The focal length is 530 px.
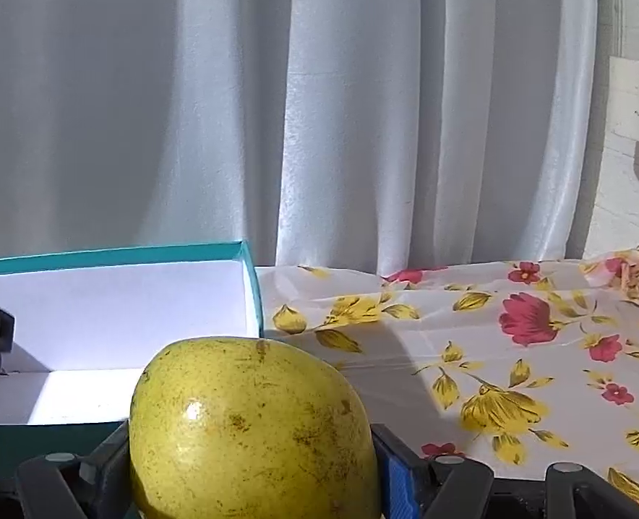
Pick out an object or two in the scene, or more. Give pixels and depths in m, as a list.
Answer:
- yellow fruit (254,455): 0.096 m

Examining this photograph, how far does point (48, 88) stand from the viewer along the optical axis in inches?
17.60

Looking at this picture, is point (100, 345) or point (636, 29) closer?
point (100, 345)

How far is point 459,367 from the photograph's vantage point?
44.4cm

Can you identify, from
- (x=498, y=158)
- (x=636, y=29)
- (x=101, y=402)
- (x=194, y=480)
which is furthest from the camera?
(x=498, y=158)

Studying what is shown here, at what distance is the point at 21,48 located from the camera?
418 mm

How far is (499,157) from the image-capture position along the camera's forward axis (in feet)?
2.06

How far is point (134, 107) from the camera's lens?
49.2cm

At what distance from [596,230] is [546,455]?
0.40m

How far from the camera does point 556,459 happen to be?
13.26 inches

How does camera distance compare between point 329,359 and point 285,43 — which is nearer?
point 329,359

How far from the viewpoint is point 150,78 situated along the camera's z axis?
1.595ft

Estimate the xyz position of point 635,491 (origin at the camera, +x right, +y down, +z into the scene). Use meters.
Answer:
(0.224, 0.151, 0.301)

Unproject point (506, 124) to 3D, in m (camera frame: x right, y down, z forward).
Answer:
(0.228, -0.164, 0.614)

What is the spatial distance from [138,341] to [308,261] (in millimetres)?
232

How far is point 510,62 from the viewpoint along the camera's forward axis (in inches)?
22.85

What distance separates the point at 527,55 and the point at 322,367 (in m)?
0.60

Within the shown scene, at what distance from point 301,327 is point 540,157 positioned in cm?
38.8
